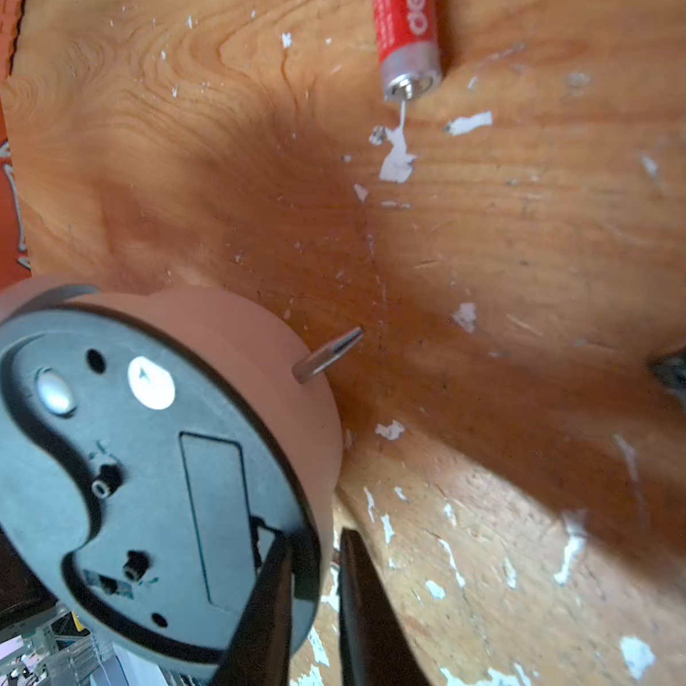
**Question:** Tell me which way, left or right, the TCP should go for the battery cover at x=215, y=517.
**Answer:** Left.

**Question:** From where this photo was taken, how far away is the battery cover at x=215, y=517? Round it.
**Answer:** 10 centimetres.

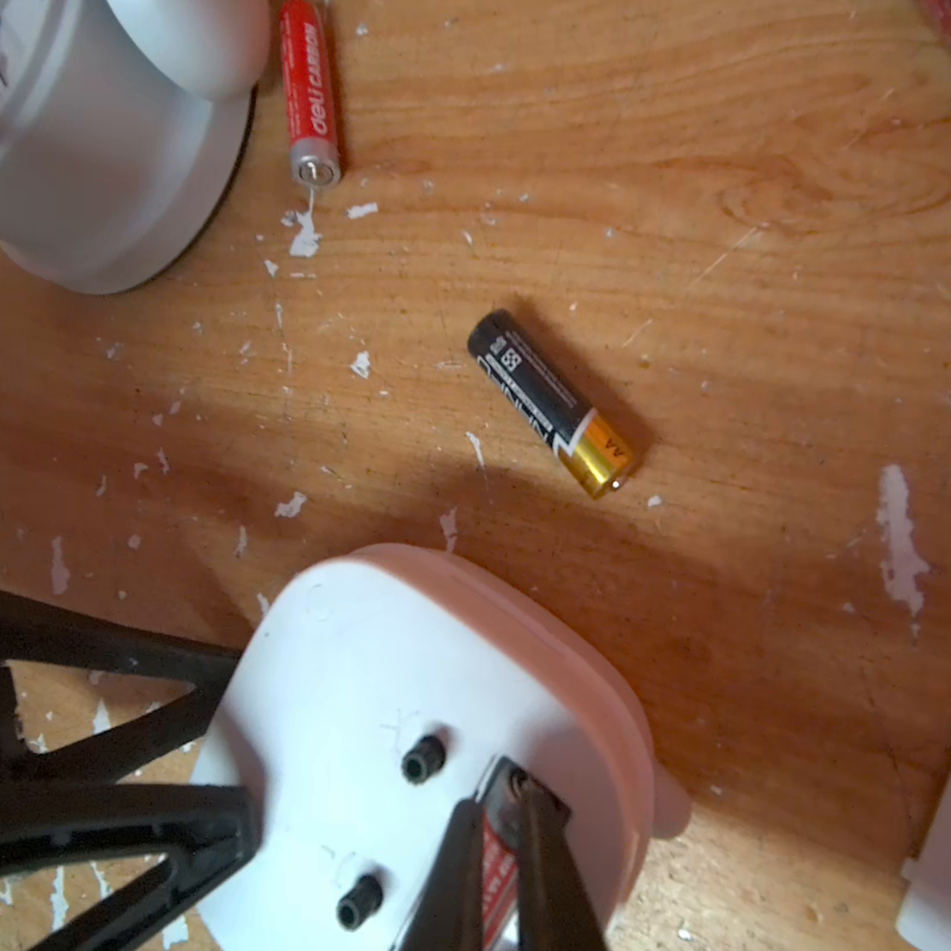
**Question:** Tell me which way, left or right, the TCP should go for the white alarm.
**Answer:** Left.

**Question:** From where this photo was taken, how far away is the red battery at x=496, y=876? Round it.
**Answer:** 9 centimetres.

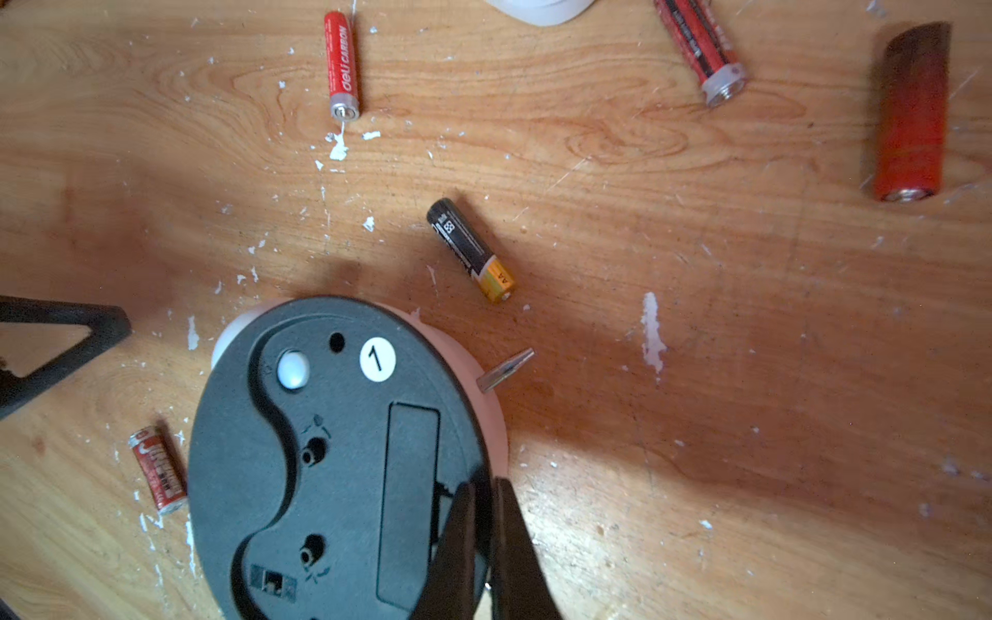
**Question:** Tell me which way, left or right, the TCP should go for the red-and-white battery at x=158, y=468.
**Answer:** Left.

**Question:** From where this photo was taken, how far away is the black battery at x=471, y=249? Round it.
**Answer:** 14 centimetres.

